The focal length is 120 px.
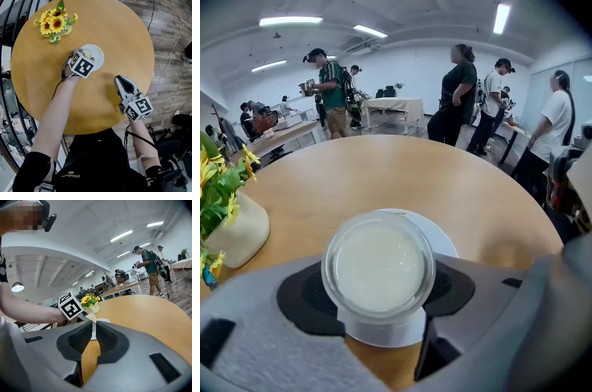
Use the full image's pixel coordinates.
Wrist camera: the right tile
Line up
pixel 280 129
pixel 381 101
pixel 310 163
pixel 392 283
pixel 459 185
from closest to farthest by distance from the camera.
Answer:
pixel 392 283
pixel 459 185
pixel 310 163
pixel 280 129
pixel 381 101

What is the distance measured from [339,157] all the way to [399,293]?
0.328m

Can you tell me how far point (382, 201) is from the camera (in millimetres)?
190

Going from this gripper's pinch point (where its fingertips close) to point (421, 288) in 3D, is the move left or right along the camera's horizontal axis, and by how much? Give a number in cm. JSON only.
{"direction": "right", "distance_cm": 2.9}

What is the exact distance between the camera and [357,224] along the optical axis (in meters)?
0.079

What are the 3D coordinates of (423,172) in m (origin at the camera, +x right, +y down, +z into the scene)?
(0.062, -0.052, 0.250)

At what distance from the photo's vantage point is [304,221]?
15.1cm

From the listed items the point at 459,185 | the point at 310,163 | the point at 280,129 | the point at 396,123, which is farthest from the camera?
the point at 396,123

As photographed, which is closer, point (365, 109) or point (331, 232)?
point (331, 232)

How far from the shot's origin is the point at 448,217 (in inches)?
6.75

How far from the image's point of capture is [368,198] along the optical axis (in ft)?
0.635

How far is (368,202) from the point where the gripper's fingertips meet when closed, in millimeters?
94

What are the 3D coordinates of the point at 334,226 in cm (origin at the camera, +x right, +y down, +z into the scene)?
(-9.0, 4.6, 15.2)

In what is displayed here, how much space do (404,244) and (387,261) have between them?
16 millimetres

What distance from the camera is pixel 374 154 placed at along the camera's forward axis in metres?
0.303

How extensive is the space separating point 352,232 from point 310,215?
14.3 centimetres

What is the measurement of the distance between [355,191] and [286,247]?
149 millimetres

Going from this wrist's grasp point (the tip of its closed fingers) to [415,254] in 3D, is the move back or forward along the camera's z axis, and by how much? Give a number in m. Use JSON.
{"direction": "back", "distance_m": 0.036}

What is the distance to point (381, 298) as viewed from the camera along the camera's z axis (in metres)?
0.062

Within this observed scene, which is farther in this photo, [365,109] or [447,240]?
[365,109]

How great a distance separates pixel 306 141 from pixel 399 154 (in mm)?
3785

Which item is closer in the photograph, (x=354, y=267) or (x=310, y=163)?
(x=354, y=267)

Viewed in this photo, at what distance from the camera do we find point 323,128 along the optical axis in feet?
11.097

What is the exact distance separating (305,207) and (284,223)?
48mm

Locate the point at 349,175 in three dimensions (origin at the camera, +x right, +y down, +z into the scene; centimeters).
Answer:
(-10.1, -4.5, 23.7)

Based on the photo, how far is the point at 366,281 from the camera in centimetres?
6.5

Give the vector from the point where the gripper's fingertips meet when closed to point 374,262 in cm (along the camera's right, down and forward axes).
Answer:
(-0.3, -0.7, -4.1)
